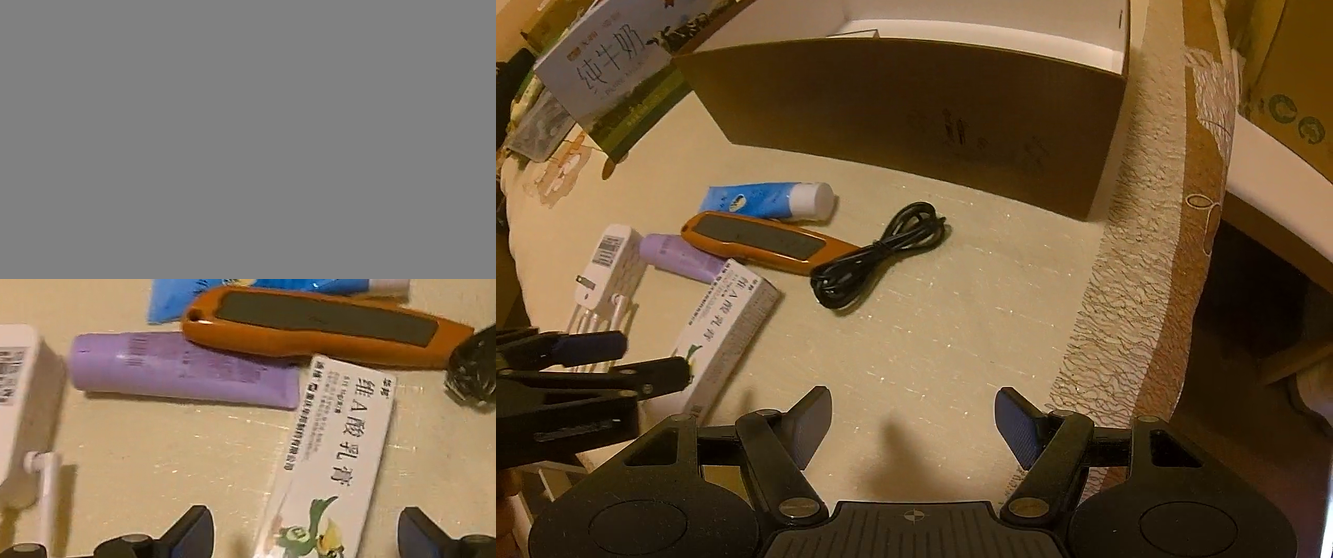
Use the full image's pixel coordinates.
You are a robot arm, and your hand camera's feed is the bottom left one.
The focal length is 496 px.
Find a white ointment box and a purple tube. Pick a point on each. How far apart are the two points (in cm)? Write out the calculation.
White ointment box: at (321, 499), depth: about 18.9 cm
Purple tube: at (181, 373), depth: about 22.3 cm
Difference in the image plane: about 8.1 cm
Depth difference = 22.3 - 18.9 = 3.4 cm
Straight-line distance = sqrt(difference in the image plane^2 + depth difference^2) = sqrt(8.1^2 + 3.4^2) = 8.8 cm
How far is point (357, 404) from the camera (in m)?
0.21
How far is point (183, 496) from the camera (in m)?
0.22
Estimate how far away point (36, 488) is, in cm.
20.6
